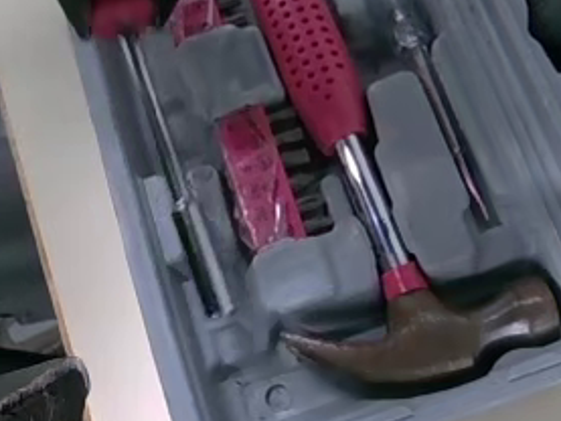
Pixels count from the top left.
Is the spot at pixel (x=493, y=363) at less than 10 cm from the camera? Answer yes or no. no
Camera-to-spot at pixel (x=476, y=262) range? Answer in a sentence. From where the picture was taken, the spot at pixel (x=476, y=262) is about 22.1 cm away.
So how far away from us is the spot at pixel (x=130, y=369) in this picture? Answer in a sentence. The estimated depth of the spot at pixel (x=130, y=369) from the camera is 24.0 cm.
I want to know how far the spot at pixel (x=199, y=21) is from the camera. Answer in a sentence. Seen from the camera, the spot at pixel (x=199, y=21) lies at a depth of 26.8 cm.
